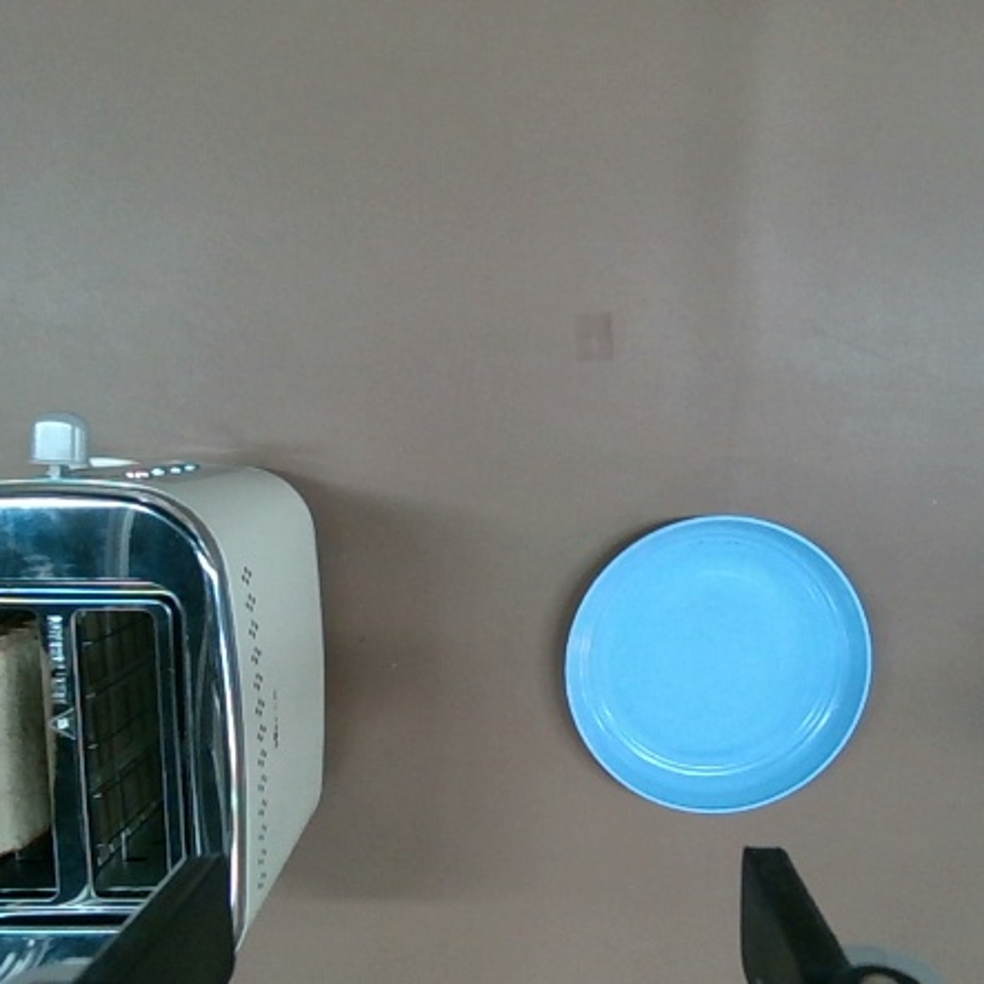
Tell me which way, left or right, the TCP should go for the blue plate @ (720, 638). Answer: Right for the blue plate @ (720, 638).
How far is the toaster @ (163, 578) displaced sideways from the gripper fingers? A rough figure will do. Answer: Looks like 16 cm left.
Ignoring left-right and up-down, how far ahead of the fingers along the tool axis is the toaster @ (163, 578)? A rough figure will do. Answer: Around 21 cm to go.
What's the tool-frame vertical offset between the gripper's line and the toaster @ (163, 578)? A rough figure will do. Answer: Shift 3 cm up to line up.
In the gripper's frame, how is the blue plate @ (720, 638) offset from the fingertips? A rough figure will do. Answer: It's 12 cm right, 4 cm down and 40 cm forward.
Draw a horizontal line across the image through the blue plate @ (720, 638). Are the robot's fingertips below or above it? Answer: In the image, the robot's fingertips are below the blue plate @ (720, 638).
